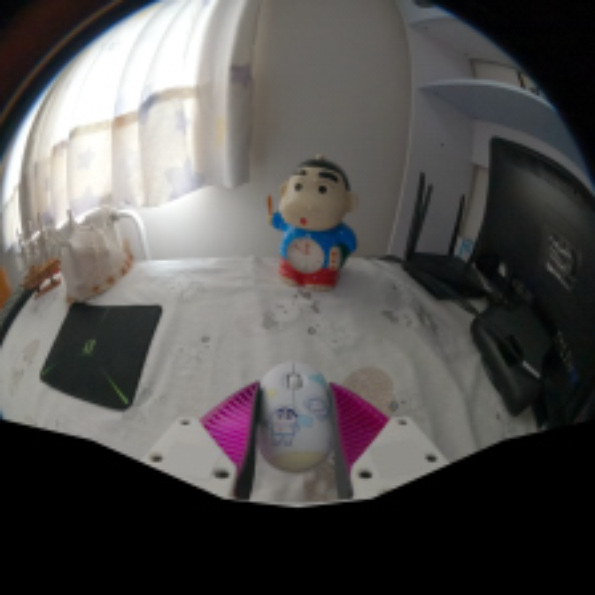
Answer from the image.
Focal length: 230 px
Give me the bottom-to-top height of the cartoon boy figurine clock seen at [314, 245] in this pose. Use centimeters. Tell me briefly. Its top is 20.8 centimeters up.
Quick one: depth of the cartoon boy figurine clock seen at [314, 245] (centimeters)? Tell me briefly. Roughly 36.8 centimeters.
